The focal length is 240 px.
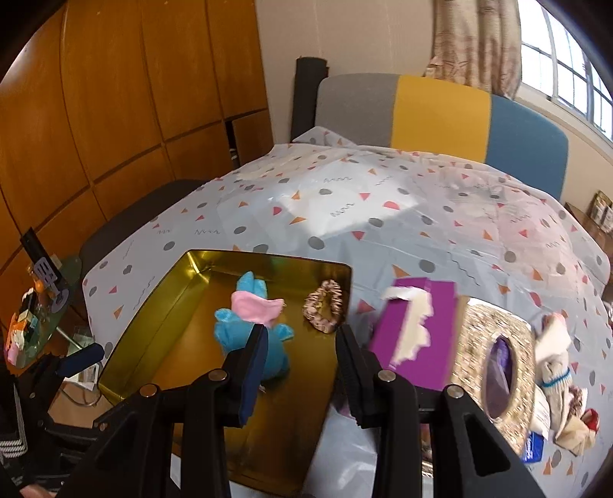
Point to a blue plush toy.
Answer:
[245, 337]

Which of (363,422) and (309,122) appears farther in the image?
(309,122)

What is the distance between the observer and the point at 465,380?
0.444 ft

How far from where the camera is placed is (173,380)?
9.93 inches

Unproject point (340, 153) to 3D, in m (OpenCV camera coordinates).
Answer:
(0.137, -0.402, 0.750)

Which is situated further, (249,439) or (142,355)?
(142,355)

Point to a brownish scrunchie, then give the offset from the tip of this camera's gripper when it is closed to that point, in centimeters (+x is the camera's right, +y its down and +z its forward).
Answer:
(324, 310), offset (2.9, 2.1, 17.7)

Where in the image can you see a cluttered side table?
(35,326)

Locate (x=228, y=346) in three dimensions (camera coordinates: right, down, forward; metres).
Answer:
(-0.072, 0.077, 0.214)

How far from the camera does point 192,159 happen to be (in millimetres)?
1024

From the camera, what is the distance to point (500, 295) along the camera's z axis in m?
0.295

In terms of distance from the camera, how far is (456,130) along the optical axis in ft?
2.012

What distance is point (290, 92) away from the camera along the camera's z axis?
114.3 cm

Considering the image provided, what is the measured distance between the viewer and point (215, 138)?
1.083 m

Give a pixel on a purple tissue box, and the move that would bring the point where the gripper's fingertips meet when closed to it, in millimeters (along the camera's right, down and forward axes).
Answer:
(418, 330), offset (80, 7, 15)

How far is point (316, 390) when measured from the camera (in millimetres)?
239

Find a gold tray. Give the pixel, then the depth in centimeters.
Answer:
(146, 326), 29.0 centimeters

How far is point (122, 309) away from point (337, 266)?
40.4 cm

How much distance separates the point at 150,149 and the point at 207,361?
101.4 centimetres

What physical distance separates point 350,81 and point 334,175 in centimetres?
62.7

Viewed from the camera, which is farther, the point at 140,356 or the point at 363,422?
the point at 140,356

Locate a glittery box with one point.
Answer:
(498, 345)

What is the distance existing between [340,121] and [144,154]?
0.887m
